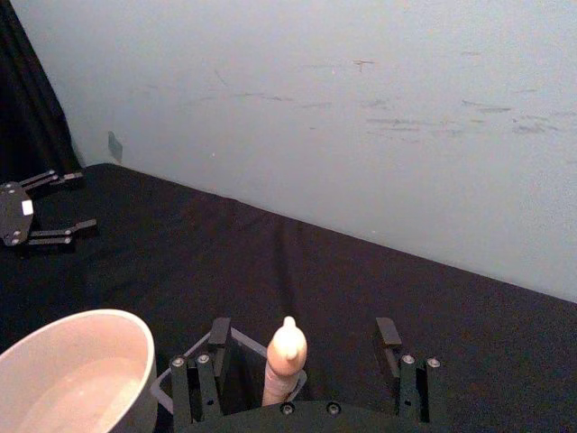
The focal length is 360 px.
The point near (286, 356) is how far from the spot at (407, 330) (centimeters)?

22.7

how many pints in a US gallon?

8 pints

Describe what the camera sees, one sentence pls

A black gripper faces a peach-coloured object with a rounded, nubbed tip, next to a pale bowl on a black cloth, with a scuffed light wall behind and another gripper at the left.

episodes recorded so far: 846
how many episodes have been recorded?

846 episodes

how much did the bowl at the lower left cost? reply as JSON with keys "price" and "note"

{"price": null, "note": "can't tell the price from a photo"}

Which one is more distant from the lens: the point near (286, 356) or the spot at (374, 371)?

spot at (374, 371)

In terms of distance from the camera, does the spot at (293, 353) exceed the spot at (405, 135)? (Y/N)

N.

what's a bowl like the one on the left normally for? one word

Holding

